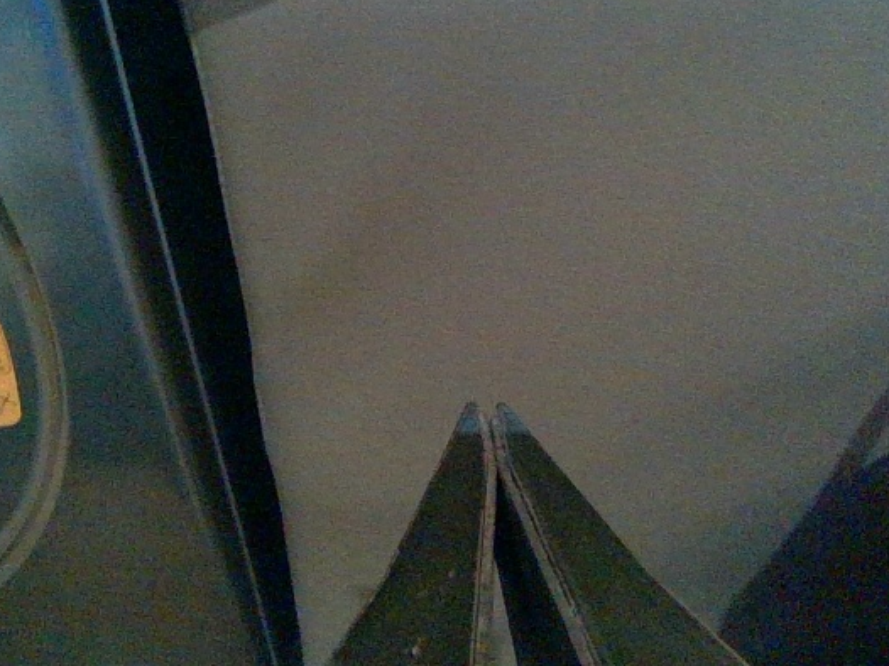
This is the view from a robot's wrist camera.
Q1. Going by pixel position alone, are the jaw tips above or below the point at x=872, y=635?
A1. above

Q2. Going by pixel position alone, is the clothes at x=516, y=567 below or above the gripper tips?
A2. below

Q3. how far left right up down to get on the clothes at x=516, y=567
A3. 0.4 cm to the right and 0.1 cm down

